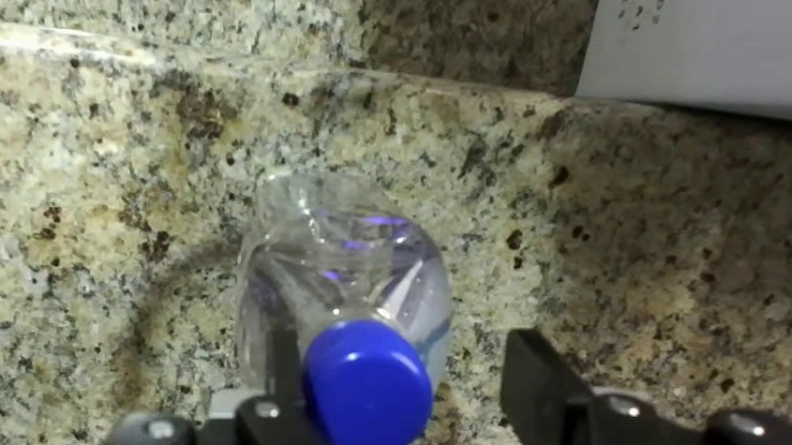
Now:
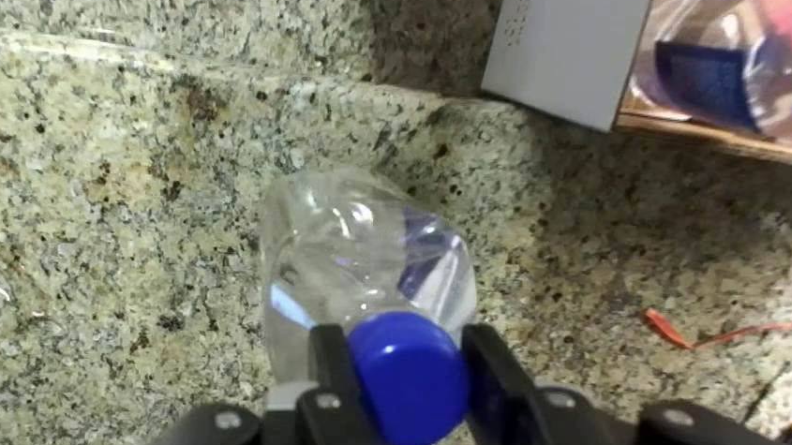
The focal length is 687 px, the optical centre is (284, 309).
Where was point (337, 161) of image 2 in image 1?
[405, 195]
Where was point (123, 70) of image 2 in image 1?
[78, 65]
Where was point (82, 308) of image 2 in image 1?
[24, 426]
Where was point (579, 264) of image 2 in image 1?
[760, 337]
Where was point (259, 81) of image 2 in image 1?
[286, 77]
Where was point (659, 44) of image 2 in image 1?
out of view
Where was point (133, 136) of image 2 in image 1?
[95, 165]
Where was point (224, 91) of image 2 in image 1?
[234, 93]
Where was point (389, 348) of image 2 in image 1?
moved
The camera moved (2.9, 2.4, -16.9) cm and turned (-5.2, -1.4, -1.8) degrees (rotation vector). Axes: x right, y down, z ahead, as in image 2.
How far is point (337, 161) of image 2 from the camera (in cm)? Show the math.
In image 1: (405, 195)
Lens distortion: small
Corrected for the turn = (405, 195) rotated by (5.2, 1.4, 1.8) degrees = (430, 133)
Disparity in x = 430 − 337 = 93 px
Pixels from centre = 430 − 284 = 146 px
Depth = (focal length × move right − pixels from centre × move ahead) ÷ disparity = (687 × 2.9 − 146 × (-16.9)) ÷ 93 = (1992.3 − (-2467.4)) ÷ 93 = 4459.7 ÷ 93 = 48.0 cm
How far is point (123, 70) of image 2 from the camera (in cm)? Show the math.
In image 1: (78, 65)
Lens distortion: small
Corrected for the turn = (78, 65) rotated by (5.2, 1.4, 1.8) degrees = (98, -12)
Disparity in y = -12 − 70 = -82 px
Pixels from centre = -12 − 309 = -321 px
Depth = (focal length × move down − pixels from centre × move ahead) ÷ disparity = (687 × 2.4 − (-321) × (-16.9)) ÷ (-82) = (1648.8 − 5424.9) ÷ (-82) = -3776.1 ÷ (-82) = 46.0 cm
